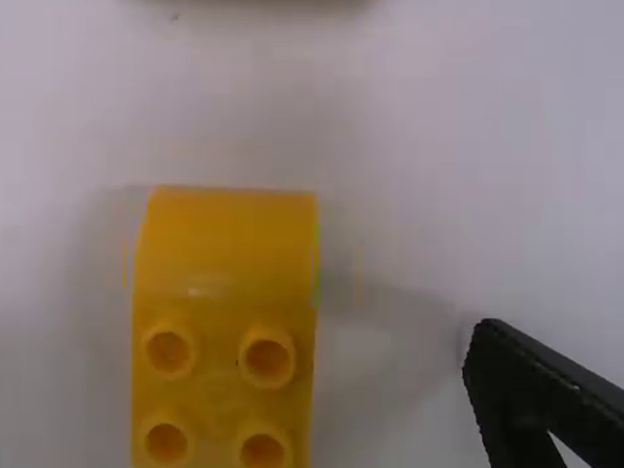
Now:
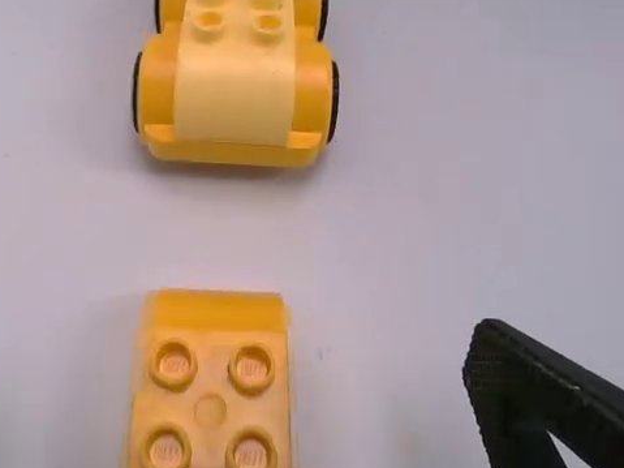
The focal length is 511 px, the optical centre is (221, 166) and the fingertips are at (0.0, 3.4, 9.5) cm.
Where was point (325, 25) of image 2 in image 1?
out of view
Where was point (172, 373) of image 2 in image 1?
[172, 353]
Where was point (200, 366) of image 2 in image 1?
[204, 348]
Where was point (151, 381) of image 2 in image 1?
[150, 360]
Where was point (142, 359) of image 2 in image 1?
[137, 330]
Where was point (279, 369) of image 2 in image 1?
[296, 357]
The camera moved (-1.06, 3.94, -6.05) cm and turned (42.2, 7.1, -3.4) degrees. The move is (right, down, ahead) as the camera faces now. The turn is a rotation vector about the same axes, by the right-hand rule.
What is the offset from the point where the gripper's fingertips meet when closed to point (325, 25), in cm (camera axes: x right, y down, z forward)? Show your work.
In image 1: out of view, so can't triangulate
Depth ≈ 18.9 cm
Right of the camera = (x - centre x) · depth / focal length = (325 - 221) · 18.9 / 511 = 3.8 cm
Down from the camera = (y - centre y) · depth / focal length = (25 - 166) · 18.9 / 511 = -5.2 cm
From the fingertips = (right, down, depth) - fingertips = (3.8, -5.2, 18.9) - (0.0, 3.4, 9.5) = (3.8, -8.6, 9.4) cm
Between the fingers? no
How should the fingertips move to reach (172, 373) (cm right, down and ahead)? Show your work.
In image 1: (172, 353)
Lens distortion: small
Corrected for the turn = (172, 353) rotated by (-42.2, -7.1, 3.4) degrees = (-27, 1156)
Shift in y = 1156 - 373 = 783 px
Pixels from centre = 1156 - 166 = 990 px
Depth = (focal length · move down - pixels from centre · move ahead) / shift = (511 · 3.94 - 990 · (-6.05)) / 783 = (2013.34 - (-5989.5)) / 783 = 8002.84 / 783 = 10.2 cm
Right of the camera = (x - centre x) · depth / focal length = (172 - 221) · 10.2 / 511 = -1.0 cm
Down from the camera = (y - centre y) · depth / focal length = (373 - 166) · 10.2 / 511 = 4.1 cm
From the fingertips = (right, down, depth) - fingertips = (-1.0, 4.1, 10.2) - (0.0, 3.4, 9.5) = (-1.0, 0.7, 0.7) cm
Between the fingers? yes
